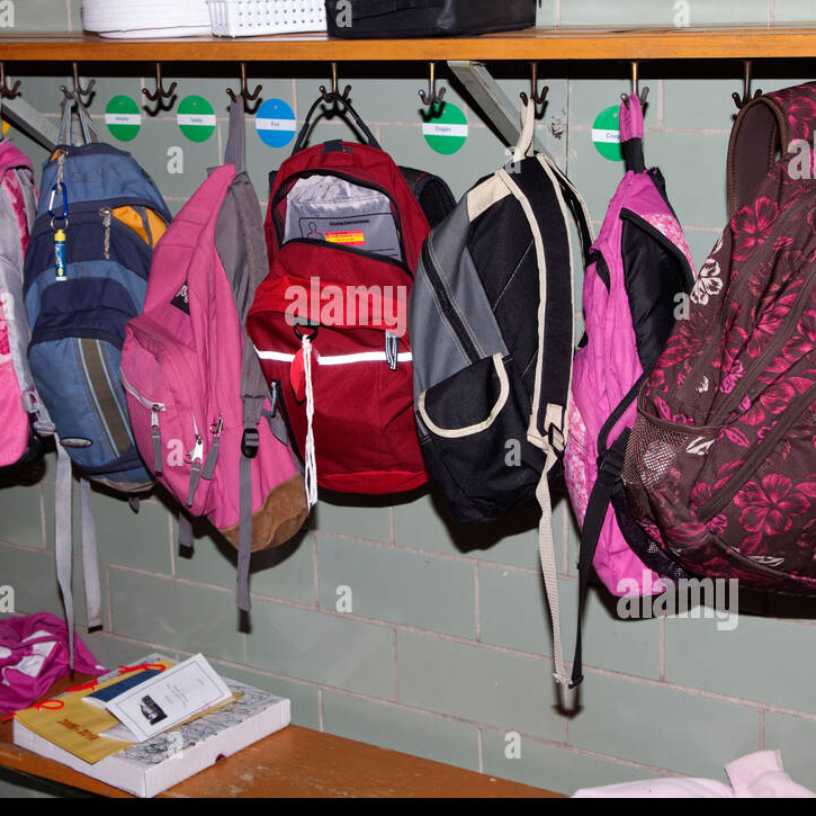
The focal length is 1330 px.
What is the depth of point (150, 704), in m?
2.502
